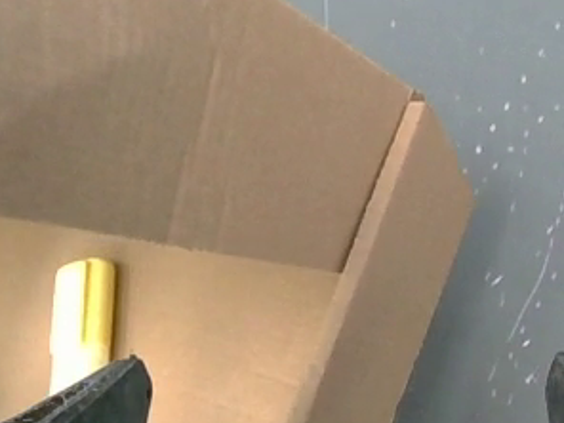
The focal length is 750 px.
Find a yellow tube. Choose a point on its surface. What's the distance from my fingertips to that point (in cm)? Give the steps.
Where the fingertips would meet: at (347, 376), depth ~ 14.9 cm
Yellow tube: at (80, 317), depth ~ 30.4 cm
Forward = object depth - fingertip depth = 30.4 - 14.9 = 15.5 cm
Right of the fingertips ~ -11.2 cm
Down from the fingertips ~ -0.3 cm
Total distance = sqrt(forward**2 + right**2 + down**2) = sqrt(15.5**2 + (-11.2)**2 + (-0.3)**2) = 19.1 cm
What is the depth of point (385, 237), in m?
0.214
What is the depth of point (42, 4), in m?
0.125
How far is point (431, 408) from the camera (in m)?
0.282
